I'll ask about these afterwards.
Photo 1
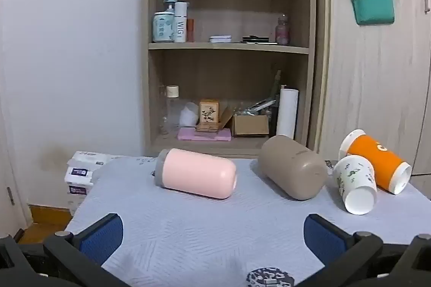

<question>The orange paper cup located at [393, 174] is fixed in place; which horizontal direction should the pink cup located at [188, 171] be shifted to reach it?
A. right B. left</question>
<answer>A.</answer>
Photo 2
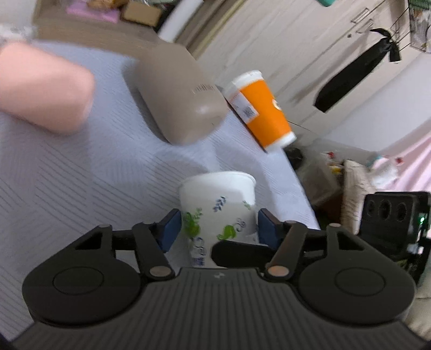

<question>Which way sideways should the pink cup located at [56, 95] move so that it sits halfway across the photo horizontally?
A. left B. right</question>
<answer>B.</answer>
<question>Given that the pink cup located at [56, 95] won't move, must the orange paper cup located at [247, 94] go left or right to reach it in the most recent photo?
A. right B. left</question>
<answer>B.</answer>
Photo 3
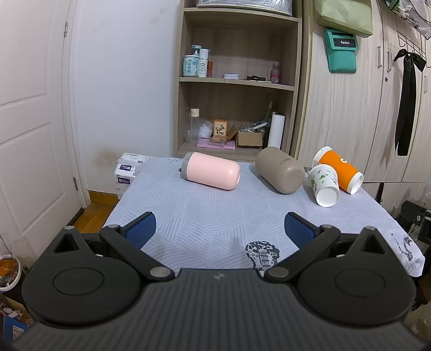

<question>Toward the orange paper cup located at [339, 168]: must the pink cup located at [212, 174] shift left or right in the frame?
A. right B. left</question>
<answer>A.</answer>
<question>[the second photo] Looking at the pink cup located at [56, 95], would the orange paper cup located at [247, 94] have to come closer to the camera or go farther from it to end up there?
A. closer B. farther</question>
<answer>A.</answer>
